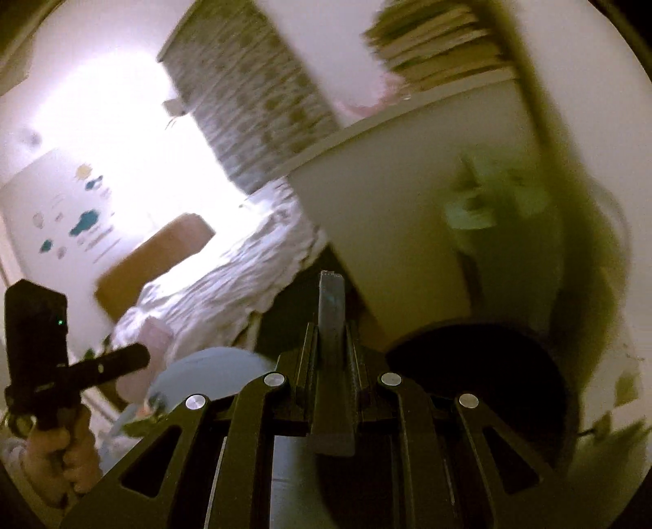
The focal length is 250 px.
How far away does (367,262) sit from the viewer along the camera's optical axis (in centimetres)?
65.9

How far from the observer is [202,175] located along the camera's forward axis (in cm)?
233.9

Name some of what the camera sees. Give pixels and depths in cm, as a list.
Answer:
- thin grey strip (331,309): 11.7 cm

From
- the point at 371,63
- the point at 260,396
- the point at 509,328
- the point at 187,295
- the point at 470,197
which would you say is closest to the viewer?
the point at 260,396

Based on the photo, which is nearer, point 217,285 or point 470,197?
point 470,197

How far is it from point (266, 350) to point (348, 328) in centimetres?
70.4

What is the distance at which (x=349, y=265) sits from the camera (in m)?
0.69

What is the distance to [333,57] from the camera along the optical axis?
121.9 centimetres

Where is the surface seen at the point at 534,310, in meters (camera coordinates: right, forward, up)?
(0.347, 0.320, -0.066)

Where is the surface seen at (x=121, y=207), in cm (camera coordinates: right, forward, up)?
(-227.2, 201.9, 70.1)

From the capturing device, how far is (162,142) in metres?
2.16

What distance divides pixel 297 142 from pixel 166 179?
1869 mm

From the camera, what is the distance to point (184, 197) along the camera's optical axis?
2.65 metres

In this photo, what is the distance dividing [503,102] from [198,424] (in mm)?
553

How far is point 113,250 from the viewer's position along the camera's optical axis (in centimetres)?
191.9

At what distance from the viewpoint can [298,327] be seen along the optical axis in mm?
862

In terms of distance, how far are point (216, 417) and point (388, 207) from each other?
528 mm
